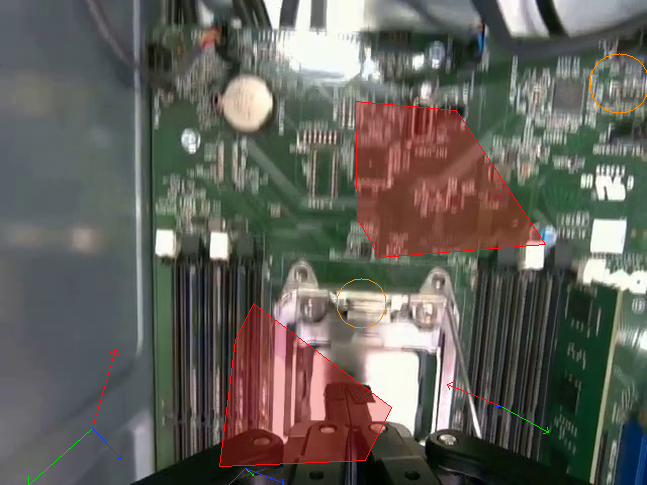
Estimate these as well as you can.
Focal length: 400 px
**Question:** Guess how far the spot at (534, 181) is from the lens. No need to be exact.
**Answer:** 6 inches

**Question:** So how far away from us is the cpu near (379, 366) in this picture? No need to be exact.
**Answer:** 6 inches

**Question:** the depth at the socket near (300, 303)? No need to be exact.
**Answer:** 6 inches

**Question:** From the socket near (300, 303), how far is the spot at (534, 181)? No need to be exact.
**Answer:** 4 inches

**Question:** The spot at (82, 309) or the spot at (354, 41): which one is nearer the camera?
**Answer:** the spot at (82, 309)

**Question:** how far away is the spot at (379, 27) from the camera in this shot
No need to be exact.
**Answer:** 7 inches

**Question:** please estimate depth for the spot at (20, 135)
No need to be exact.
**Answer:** 4 inches

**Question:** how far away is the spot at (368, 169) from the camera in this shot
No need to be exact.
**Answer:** 6 inches

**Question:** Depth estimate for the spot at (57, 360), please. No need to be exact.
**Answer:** 5 inches

